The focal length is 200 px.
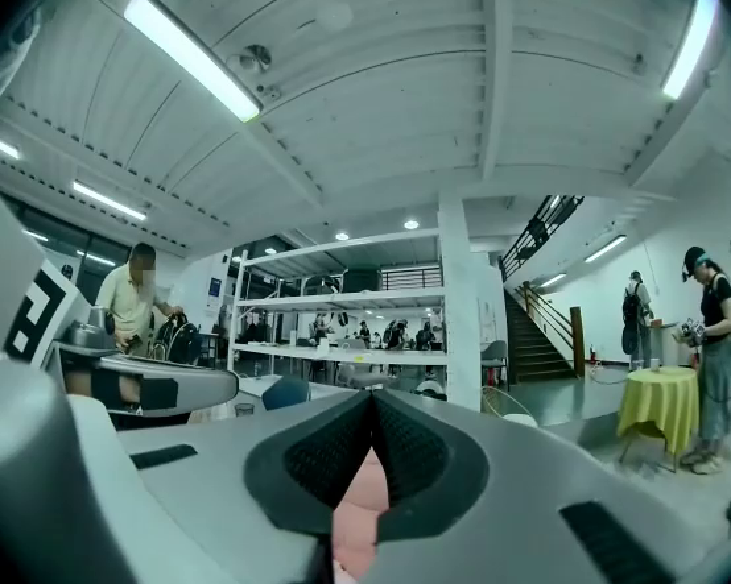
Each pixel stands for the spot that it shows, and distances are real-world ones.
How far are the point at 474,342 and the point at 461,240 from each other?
2.828 ft

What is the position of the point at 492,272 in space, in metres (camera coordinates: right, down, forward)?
(2.149, -0.347, 2.986)

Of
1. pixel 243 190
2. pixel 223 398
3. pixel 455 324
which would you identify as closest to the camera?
pixel 223 398

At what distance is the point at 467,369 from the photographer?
50.27 inches

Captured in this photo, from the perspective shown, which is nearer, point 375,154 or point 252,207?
point 375,154

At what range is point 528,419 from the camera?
977 mm

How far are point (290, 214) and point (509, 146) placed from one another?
8.769ft

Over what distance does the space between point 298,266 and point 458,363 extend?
5.495ft

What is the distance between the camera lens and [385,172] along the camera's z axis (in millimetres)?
1950

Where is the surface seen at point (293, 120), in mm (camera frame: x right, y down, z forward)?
(-635, -1465, 1363)

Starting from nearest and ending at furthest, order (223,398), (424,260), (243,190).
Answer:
(223,398) < (424,260) < (243,190)

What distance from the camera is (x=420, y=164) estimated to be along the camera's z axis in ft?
5.949

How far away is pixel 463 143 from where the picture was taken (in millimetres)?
1491

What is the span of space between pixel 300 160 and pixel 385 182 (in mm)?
954

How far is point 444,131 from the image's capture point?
1411 millimetres

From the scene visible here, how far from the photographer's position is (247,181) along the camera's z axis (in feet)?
6.564

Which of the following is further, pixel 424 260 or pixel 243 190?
pixel 243 190

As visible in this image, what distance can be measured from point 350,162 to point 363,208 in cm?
52.7

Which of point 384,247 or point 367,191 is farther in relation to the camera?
point 367,191

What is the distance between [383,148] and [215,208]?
2.437 m

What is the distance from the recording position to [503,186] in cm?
163.8

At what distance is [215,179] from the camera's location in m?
1.893

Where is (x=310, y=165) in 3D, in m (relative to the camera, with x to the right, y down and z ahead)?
(-0.588, -1.330, 1.876)
